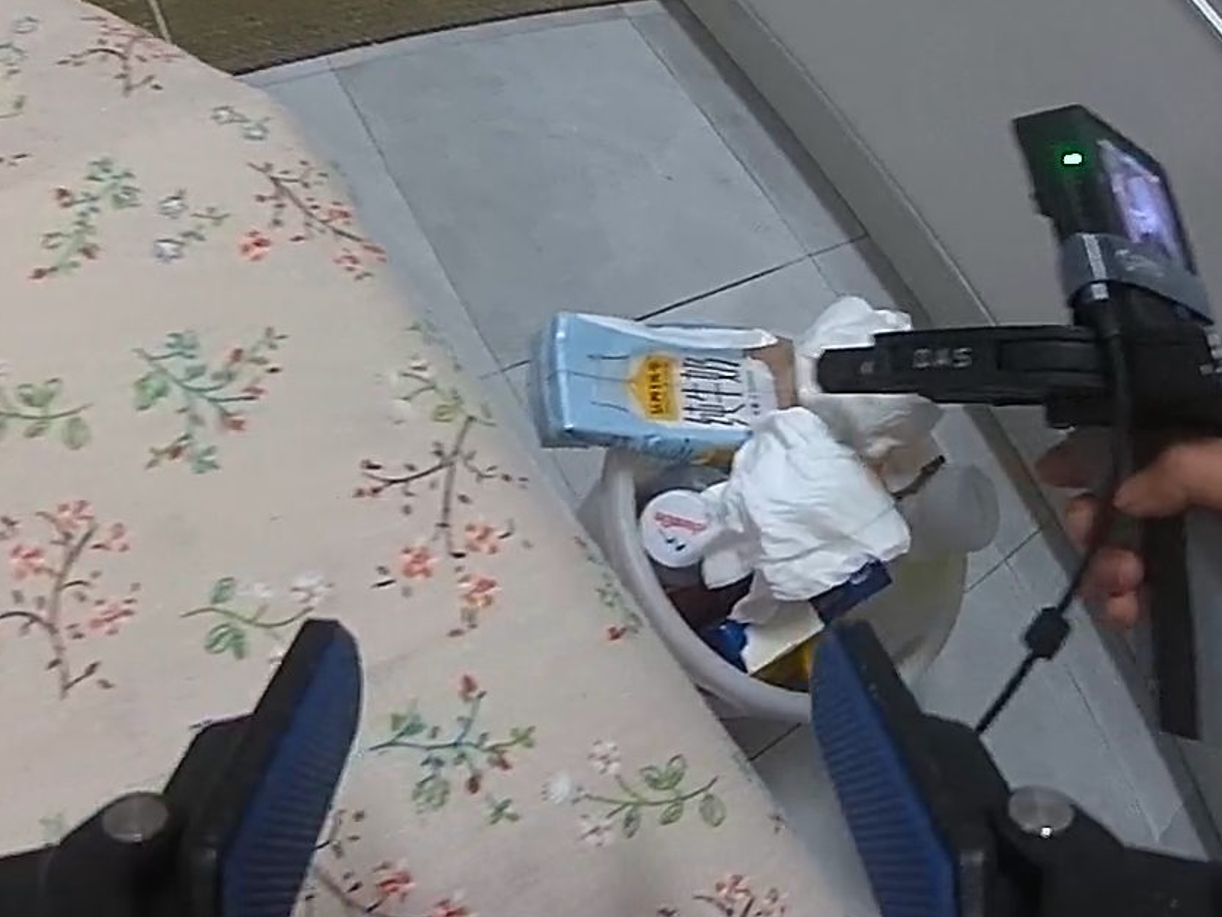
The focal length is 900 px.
1. A hand reaching in from which edge of the photo is more likely to knock the white tissue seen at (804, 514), right or left?
right
2. Suppose the white tissue gets bumped leftward in the photo. Does that move it toward the centre?
yes
